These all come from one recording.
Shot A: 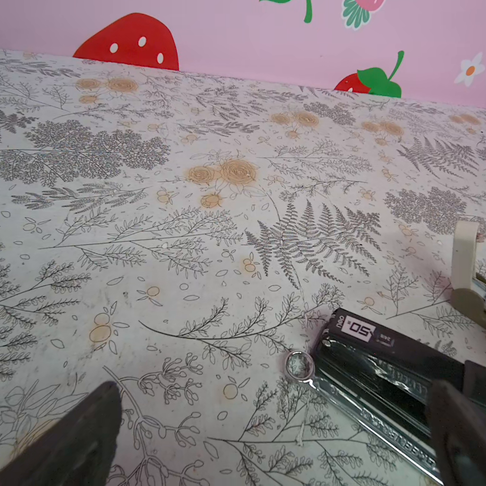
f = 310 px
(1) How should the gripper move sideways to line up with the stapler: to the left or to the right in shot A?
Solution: right
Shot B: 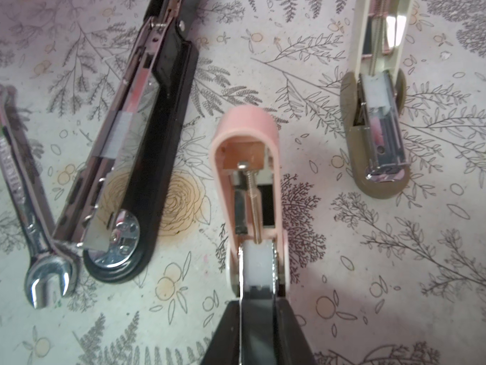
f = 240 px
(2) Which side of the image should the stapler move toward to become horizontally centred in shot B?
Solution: left
